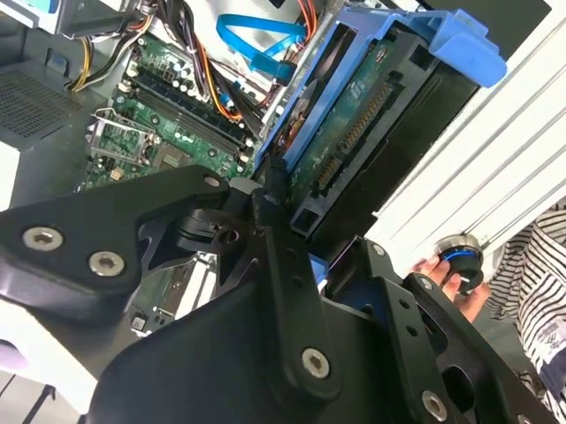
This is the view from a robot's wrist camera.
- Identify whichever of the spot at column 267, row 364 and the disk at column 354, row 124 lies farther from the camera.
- It would be the disk at column 354, row 124.
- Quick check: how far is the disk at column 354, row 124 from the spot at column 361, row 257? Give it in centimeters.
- Estimated: 4.4 cm.
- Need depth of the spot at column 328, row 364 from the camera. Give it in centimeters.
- Its depth is about 6.4 cm.
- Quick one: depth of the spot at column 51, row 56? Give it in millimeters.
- Roughly 388 mm.
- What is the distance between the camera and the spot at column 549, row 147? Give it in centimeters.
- The camera is 41.3 cm from the spot at column 549, row 147.
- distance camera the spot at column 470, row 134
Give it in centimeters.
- Depth: 41.3 cm.
